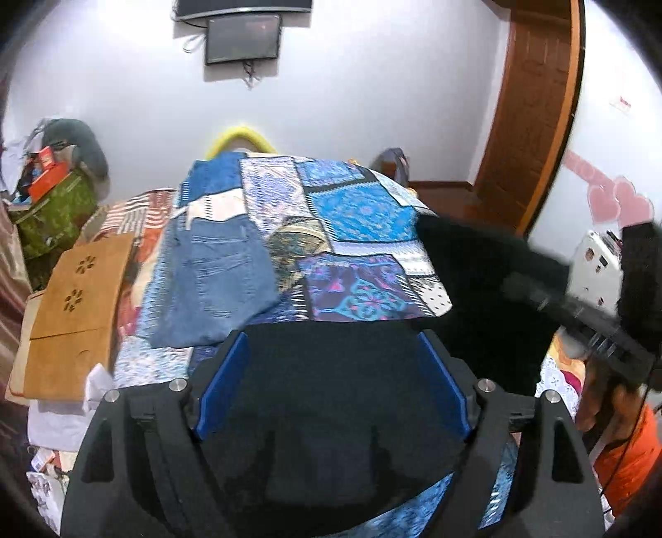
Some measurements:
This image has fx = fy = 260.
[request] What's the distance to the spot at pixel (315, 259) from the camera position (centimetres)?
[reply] 44.4
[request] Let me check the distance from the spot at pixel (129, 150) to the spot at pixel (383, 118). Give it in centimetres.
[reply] 167.6
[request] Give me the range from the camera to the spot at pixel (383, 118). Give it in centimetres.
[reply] 154.3
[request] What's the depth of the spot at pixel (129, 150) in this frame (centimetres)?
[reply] 101.9
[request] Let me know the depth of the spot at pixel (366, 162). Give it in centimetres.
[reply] 176.0
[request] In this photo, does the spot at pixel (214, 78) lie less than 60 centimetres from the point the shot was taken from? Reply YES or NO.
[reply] NO.
